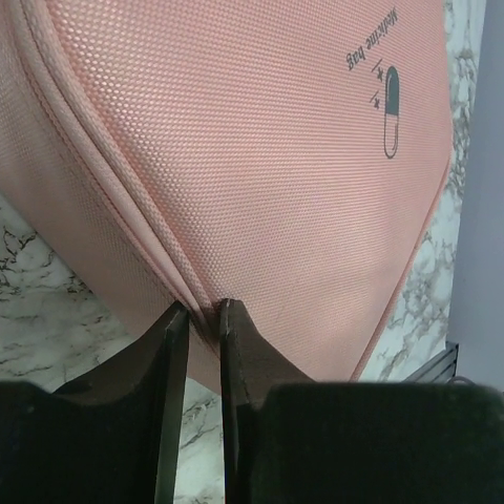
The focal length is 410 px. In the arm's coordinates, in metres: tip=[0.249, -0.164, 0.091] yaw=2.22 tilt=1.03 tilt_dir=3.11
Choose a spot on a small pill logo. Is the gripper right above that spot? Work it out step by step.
Small pill logo: pixel (392, 99)
Spot straight below the gripper: (114, 285)
Error right in the image ≈ 0.104 m
Error up in the image ≈ 0.086 m
Image right, in the arm's axes = (cos(yaw), sin(yaw)) = (cos(2.22), sin(2.22)) = (-0.605, 0.797)
Image up, in the arm's axes = (-sin(yaw), cos(yaw)) = (-0.797, -0.605)
Move = error right × image right + error up × image up = 0.104 × (-0.605, 0.797) + 0.086 × (-0.797, -0.605) = (-0.131, 0.031) m
Goal = tip + move = (0.249, -0.164) + (-0.131, 0.031) = (0.118, -0.133) m
Length of the move = √((-0.131)² + 0.031²) = 0.135 m
Lined up (within 0.02 m)? 0.135 ≥ 0.02, so no
